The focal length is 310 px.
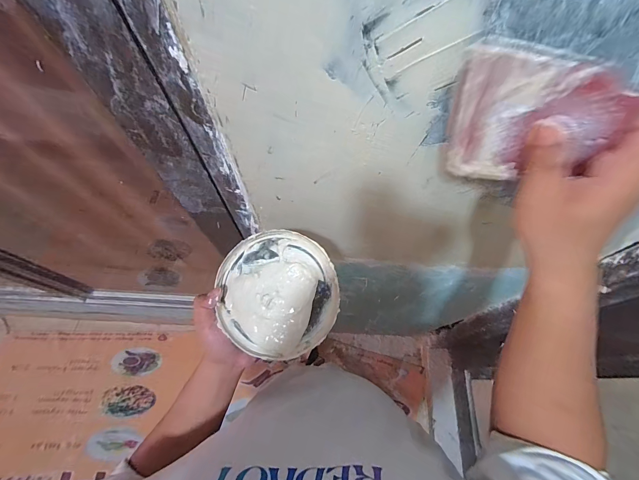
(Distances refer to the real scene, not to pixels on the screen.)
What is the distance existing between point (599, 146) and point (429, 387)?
1327mm

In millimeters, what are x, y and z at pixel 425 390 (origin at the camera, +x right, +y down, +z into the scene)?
(450, 635, 1321)

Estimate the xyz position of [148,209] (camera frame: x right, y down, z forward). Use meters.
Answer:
(-0.976, -0.175, 1.777)

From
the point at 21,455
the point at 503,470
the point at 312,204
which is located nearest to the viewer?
the point at 503,470

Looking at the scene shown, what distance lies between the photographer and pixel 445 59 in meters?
0.23

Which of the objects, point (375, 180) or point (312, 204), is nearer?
point (375, 180)

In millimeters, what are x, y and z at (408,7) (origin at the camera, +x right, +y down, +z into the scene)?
(57, -150, 202)

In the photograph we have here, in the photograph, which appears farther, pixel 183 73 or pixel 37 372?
pixel 37 372

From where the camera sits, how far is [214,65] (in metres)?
0.25

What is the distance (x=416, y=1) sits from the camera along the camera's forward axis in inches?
7.79

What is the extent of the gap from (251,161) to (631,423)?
2.540ft

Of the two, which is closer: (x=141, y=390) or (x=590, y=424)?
(x=590, y=424)

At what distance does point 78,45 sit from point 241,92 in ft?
0.43

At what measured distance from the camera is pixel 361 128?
0.30 meters

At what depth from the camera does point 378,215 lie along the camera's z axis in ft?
1.48

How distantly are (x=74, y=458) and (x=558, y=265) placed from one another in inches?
67.39

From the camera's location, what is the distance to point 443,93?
259 millimetres

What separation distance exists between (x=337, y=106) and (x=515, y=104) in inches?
5.40

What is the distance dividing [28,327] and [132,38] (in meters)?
1.66

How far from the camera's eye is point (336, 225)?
18.95 inches

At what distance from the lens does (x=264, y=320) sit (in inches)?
14.73

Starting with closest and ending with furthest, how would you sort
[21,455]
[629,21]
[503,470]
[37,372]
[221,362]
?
[629,21]
[503,470]
[221,362]
[21,455]
[37,372]

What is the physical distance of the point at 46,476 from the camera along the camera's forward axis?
117.5 centimetres
